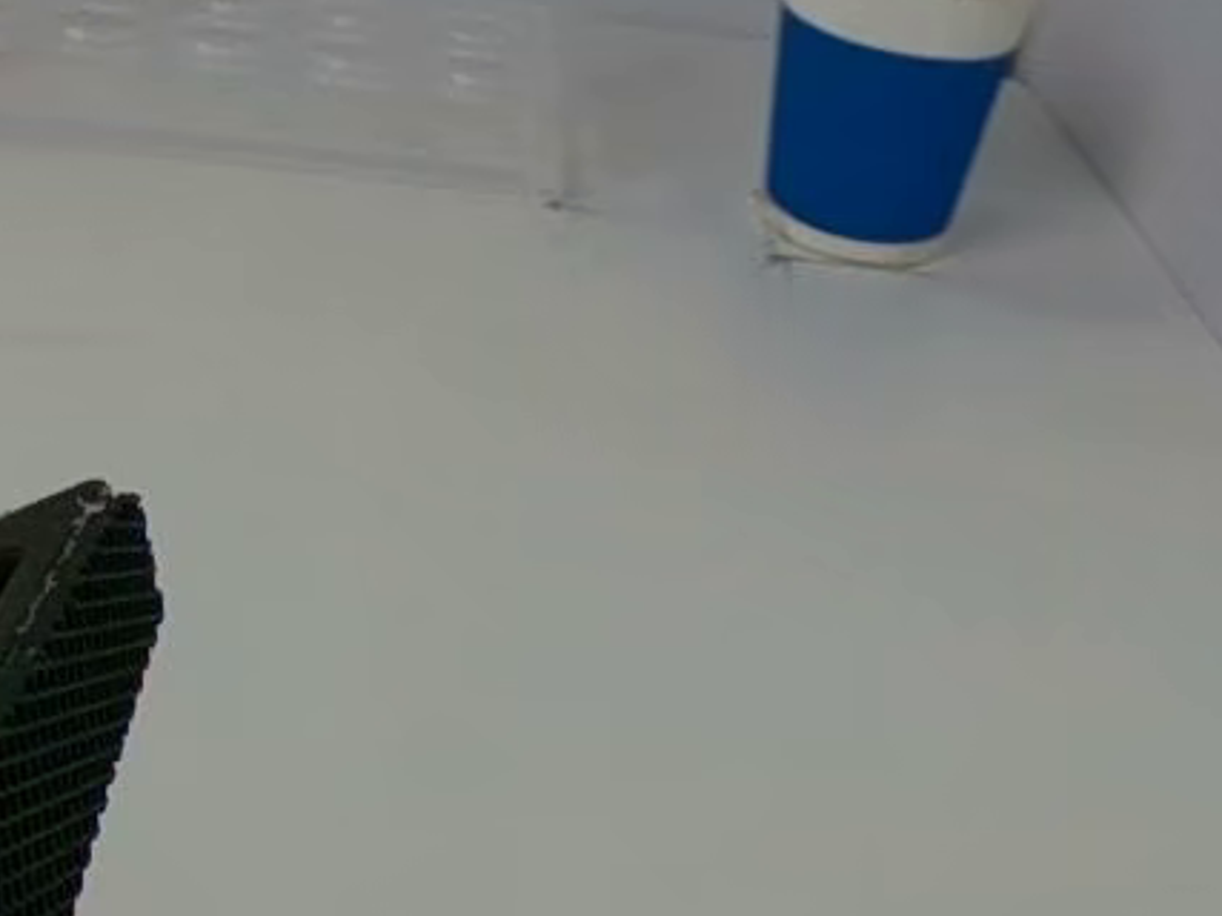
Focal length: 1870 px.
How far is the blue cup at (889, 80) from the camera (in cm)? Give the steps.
True size: about 6.4 cm
Edge pixels: (775, 71), (998, 89)
Size in the image = sqrt((998 - 775)^2 + (89 - 71)^2) = 224 px
Distance from the camera = focal length * true size / size in the image = 1870 * 6.4 / 224 = 53.4 cm
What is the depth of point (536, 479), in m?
0.428
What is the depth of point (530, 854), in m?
0.329
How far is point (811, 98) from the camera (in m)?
0.536
